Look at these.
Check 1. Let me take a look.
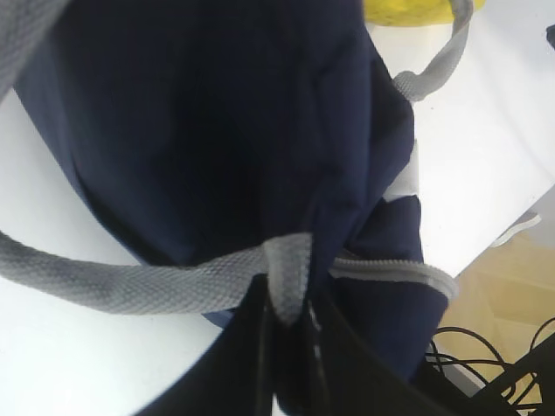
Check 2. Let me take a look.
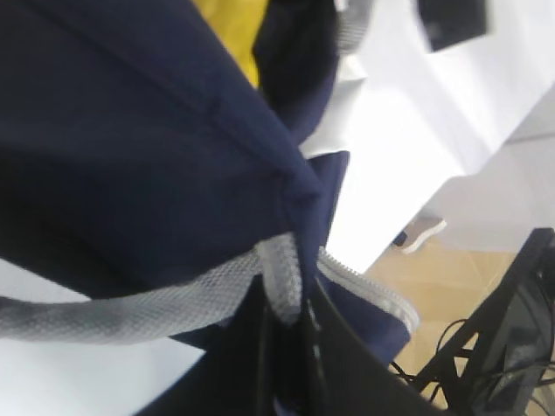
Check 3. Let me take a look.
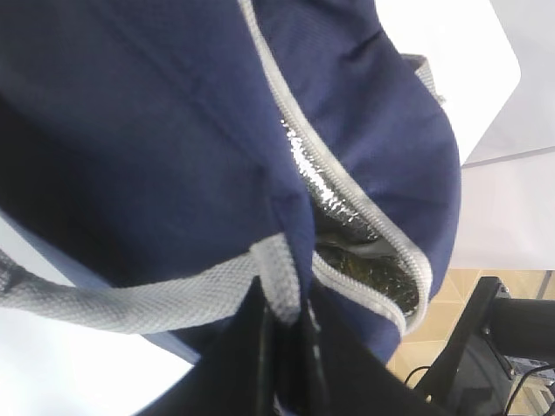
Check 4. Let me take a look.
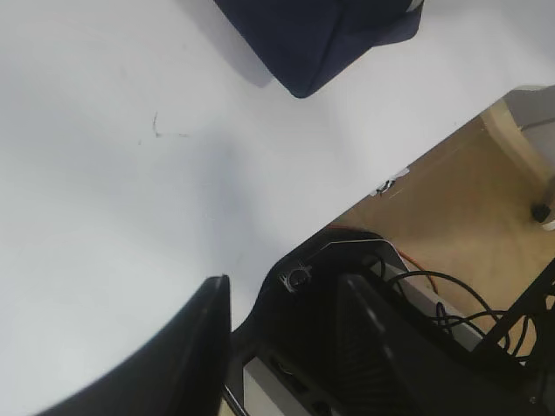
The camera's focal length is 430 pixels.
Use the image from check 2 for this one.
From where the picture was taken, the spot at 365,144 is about 0.402 m away.
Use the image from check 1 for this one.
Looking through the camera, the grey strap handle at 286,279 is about 0.108 m away.
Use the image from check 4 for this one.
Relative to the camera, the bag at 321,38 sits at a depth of 0.290 m.
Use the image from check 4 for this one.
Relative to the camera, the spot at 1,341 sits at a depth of 0.327 m.
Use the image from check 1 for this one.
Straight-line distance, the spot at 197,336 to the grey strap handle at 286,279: 0.190 m.
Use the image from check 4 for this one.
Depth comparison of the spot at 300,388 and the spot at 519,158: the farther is the spot at 519,158.
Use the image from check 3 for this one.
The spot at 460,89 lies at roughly 0.571 m from the camera.
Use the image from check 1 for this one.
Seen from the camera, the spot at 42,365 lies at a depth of 0.243 m.
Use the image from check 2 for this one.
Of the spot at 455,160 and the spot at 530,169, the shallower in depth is the spot at 455,160.
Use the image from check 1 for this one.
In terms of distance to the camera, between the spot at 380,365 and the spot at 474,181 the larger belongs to the spot at 474,181.
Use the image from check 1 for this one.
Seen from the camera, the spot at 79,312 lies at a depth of 0.250 m.
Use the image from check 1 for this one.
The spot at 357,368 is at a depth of 0.075 m.
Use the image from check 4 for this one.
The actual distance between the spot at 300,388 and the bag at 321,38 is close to 0.687 m.
